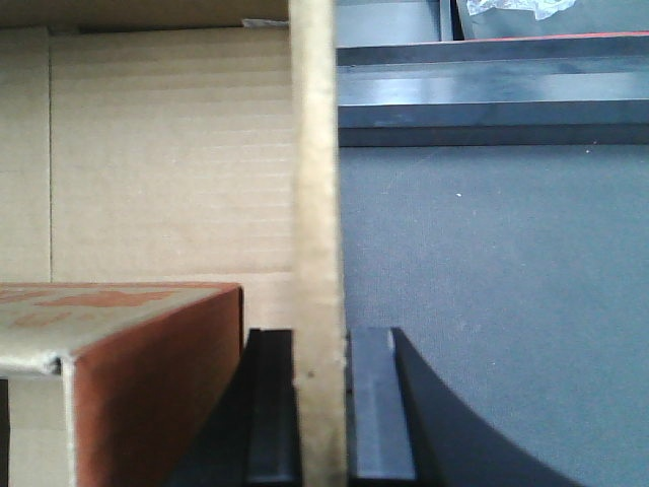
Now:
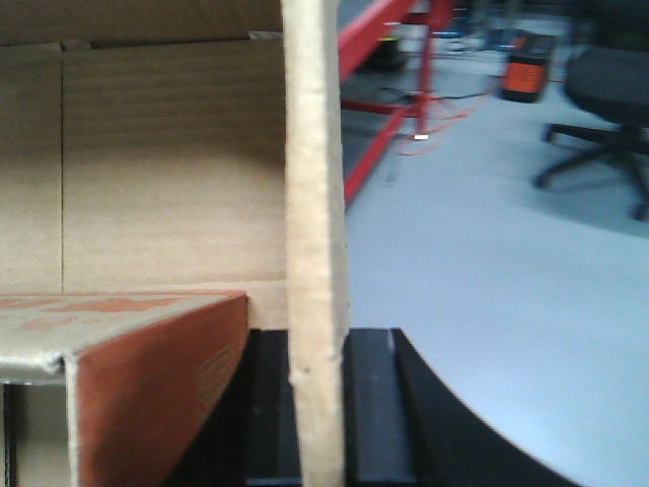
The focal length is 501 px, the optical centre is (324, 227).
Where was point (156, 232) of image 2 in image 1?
[148, 223]
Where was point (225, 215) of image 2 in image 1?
[218, 206]
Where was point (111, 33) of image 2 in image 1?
[99, 19]
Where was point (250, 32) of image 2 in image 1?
[244, 20]
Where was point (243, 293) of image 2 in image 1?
[237, 286]
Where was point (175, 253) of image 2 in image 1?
[168, 244]
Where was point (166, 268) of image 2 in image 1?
[158, 259]
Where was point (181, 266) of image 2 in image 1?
[173, 257]
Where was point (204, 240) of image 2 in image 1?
[196, 231]
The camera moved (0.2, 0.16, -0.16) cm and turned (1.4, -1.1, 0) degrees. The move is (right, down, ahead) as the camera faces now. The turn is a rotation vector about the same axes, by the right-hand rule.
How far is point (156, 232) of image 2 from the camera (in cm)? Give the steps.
In image 1: (148, 223)
Lens distortion: small
Corrected for the turn = (148, 223) rotated by (-1.4, 1.1, 0) degrees = (159, 235)
Shift in x = 159 − 156 = 3 px, too small to triangulate
Estimated depth ≈ 26.9 cm
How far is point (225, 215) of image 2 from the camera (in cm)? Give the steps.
In image 1: (218, 206)
Lens distortion: small
Corrected for the turn = (218, 206) rotated by (-1.4, 1.1, 0) degrees = (228, 218)
Shift in x = 228 − 225 = 3 px, too small to triangulate
Estimated depth ≈ 26.6 cm
